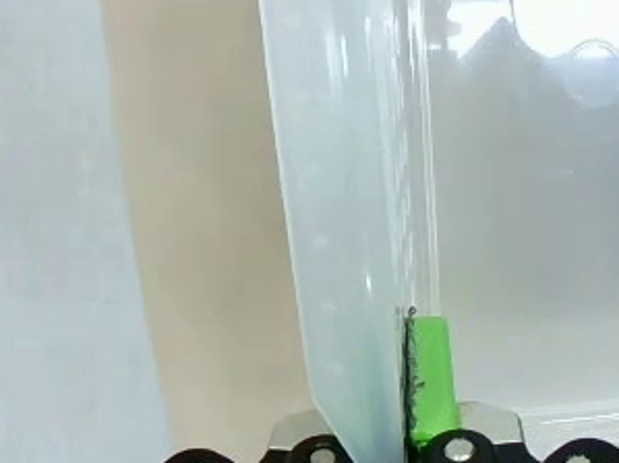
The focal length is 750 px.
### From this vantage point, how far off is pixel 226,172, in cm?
Close to 21.4 centimeters.

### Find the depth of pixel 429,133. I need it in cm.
17.7 centimeters from the camera.

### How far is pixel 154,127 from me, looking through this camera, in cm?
Somewhere near 21.4 centimeters.

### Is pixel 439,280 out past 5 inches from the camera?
Yes.

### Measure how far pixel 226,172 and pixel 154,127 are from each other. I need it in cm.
Best guess: 2.5 centimeters.

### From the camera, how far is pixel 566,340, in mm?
Maybe 194 millimeters.

